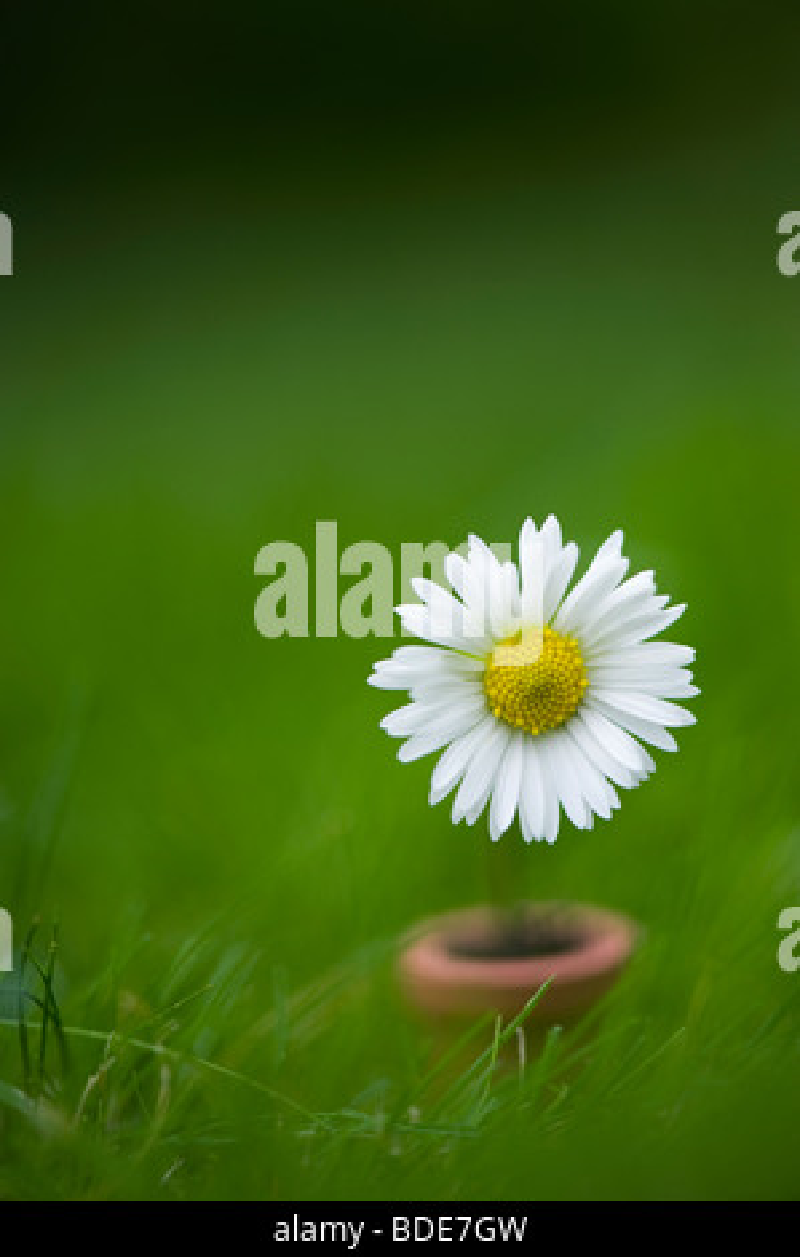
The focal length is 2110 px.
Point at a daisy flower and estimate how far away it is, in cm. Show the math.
Position in the image: (536, 683)
Endpoints: (432, 784), (651, 573)
Size in pixels = √((651 − 432)² + (784 − 573)²) = 304 px
True size ≈ 2.3 cm
Distance = focal length × true size ÷ size in pixels = 2110 × 2.3 ÷ 304 = 16.0 cm
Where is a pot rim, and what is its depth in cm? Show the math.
Position in the image: (520, 972)
Endpoints: (402, 958), (635, 942)
Size in pixels = √((635 − 402)² + (958 − 942)²) = 234 px
True size ≈ 1.9 cm
Distance = focal length × true size ÷ size in pixels = 2110 × 1.9 ÷ 234 = 17.1 cm
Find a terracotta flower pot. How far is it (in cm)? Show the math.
Position in the image: (515, 961)
Endpoints: (400, 977), (632, 948)
Size in pixels = √((632 − 400)² + (977 − 948)²) = 234 px
True size ≈ 1.9 cm
Distance = focal length × true size ÷ size in pixels = 2110 × 1.9 ÷ 234 = 17.1 cm
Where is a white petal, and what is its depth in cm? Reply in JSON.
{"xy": [531, 573], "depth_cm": 15.6}
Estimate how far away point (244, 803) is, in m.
0.231
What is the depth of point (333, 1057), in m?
0.175
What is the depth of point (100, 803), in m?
0.238
